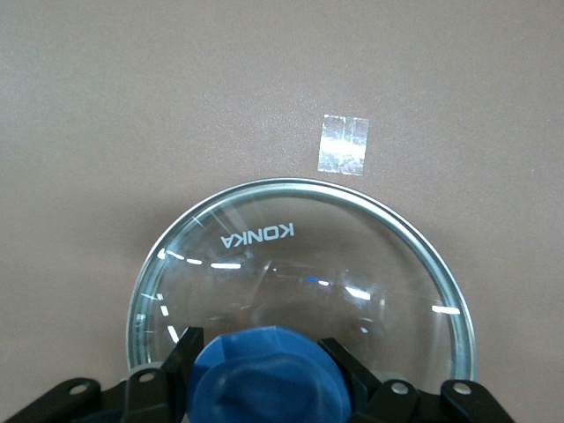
Does the end effector have to travel left to line up with the lid at (x=310, y=257)?
No.
In this picture, how far from the camera is the lid at (x=310, y=257)? Give it in cm. Roughly is fine. Just the number.
18
Up or down, and how much, to bring the fingers in line with the lid at (x=310, y=257) in the wrist camera picture? Give it in cm. Roughly is fine.
up 4
